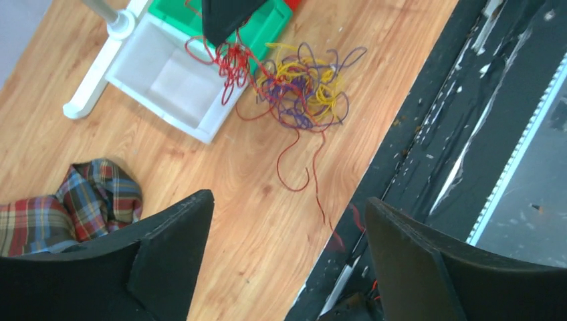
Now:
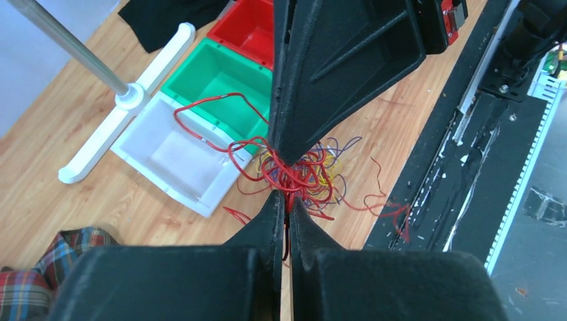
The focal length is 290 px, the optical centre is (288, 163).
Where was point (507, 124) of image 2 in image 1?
[541, 23]
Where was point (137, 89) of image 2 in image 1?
[128, 17]
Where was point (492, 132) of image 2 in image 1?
[521, 36]
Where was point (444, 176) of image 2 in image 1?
[459, 89]
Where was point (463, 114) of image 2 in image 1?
[488, 17]
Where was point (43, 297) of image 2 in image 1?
[61, 220]
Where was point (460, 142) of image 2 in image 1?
[481, 51]
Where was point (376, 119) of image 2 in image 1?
[384, 30]
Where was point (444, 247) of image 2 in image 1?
[455, 165]
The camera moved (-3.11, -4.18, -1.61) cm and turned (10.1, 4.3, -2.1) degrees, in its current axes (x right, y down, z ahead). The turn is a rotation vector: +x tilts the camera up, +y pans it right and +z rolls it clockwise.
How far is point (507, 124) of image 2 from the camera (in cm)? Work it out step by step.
Same point in image 1: (541, 23)
Lens distortion: small
With the camera's turn undone = (541, 23) rotated by (-10.1, -4.3, 2.1) degrees = (495, 95)
Parallax in y = 95 - 124 = -29 px
Pixels from centre = 95 - 163 = -68 px
Depth = (focal length * move down - pixels from centre * move ahead) / parallax = (290 * (-4.18) - (-68) * (-1.61)) / (-29) = (-1212.2 - 109.48) / (-29) = -1321.68 / (-29) = 45.6 cm
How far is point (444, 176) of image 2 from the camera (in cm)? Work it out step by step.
Same point in image 1: (459, 89)
Lens distortion: small
With the camera's turn undone = (459, 89) rotated by (-10.1, -4.3, 2.1) degrees = (428, 149)
Parallax in y = 149 - 176 = -27 px
Pixels from centre = 149 - 163 = -14 px
Depth = (focal length * move down - pixels from centre * move ahead) / parallax = (290 * (-4.18) - (-14) * (-1.61)) / (-27) = (-1212.2 - 22.54) / (-27) = -1234.74 / (-27) = 45.7 cm
